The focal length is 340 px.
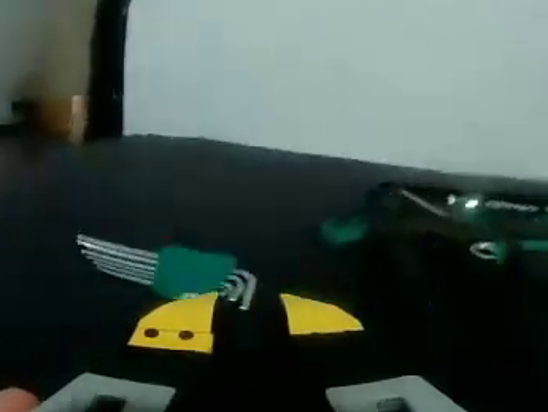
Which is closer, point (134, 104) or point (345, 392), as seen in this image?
point (345, 392)

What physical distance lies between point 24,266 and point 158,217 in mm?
125

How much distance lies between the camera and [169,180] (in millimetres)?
375

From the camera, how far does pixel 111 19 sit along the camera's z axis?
551 millimetres

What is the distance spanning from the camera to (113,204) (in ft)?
0.954

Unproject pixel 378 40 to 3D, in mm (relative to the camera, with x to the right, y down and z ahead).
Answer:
(185, -276, 509)

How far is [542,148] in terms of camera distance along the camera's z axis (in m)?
0.504

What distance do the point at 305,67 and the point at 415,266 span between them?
1.509ft

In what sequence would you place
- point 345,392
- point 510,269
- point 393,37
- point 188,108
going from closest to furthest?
point 345,392
point 510,269
point 393,37
point 188,108

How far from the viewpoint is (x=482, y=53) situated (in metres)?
0.474

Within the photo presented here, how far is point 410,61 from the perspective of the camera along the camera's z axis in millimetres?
510

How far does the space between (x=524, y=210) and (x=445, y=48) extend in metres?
0.368

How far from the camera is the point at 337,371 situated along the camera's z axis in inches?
2.82

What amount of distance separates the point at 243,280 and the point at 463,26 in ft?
1.851

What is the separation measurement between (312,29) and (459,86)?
286 mm

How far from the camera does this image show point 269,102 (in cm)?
58.6

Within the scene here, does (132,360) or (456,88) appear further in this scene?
(456,88)

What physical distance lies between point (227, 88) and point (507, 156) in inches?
21.85

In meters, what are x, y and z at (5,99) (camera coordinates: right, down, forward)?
(-0.420, -0.146, 0.383)

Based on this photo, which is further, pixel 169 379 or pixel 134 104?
pixel 134 104

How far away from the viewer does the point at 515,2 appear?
16.54 inches

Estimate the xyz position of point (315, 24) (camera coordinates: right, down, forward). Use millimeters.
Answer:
(76, -310, 520)

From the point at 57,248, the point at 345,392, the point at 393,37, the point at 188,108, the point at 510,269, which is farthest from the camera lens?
the point at 188,108
